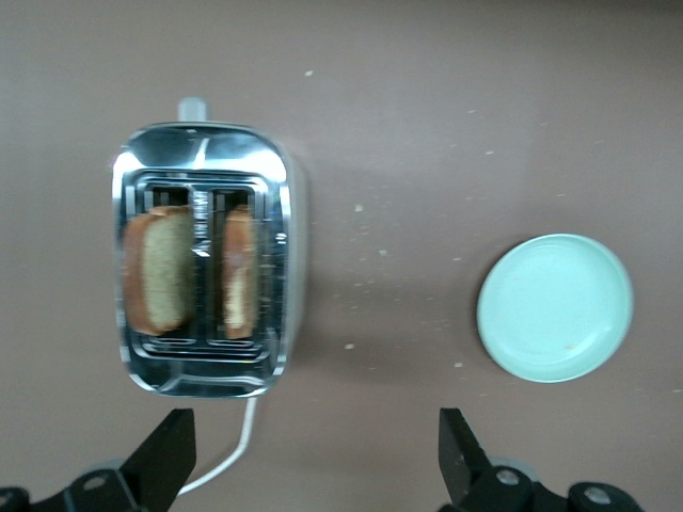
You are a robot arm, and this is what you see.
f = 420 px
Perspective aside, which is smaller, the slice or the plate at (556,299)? the slice
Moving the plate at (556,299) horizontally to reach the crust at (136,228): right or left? left
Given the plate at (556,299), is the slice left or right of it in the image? left
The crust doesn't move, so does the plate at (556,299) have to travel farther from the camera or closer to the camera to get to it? closer
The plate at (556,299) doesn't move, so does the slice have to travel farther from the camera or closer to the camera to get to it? farther
